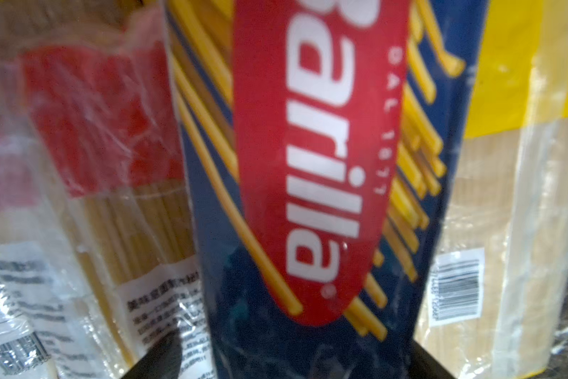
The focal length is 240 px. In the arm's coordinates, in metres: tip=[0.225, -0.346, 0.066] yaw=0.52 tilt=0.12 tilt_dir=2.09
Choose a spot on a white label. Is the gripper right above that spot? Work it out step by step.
White label: at (455, 277)
Going straight down, the gripper lands at: (284, 344)
Offset right in the picture ≈ 0.079 m
Offset up in the picture ≈ 0.013 m
Picture right, in the arm's axes = (cos(yaw), sin(yaw)) = (cos(0.52), sin(0.52)) = (0.868, 0.497)
Picture up, in the arm's axes = (-sin(yaw), cos(yaw)) = (-0.497, 0.868)
Move = offset right · picture right + offset up · picture up = 0.079 · (0.868, 0.497) + 0.013 · (-0.497, 0.868) = (0.062, 0.051) m
Target = tip + move = (0.225, -0.346) + (0.062, 0.051) = (0.287, -0.295) m
Length of the move = √(0.062² + 0.051²) = 0.080 m
Lined up (within 0.02 m)? 0.080 ≥ 0.02, so no
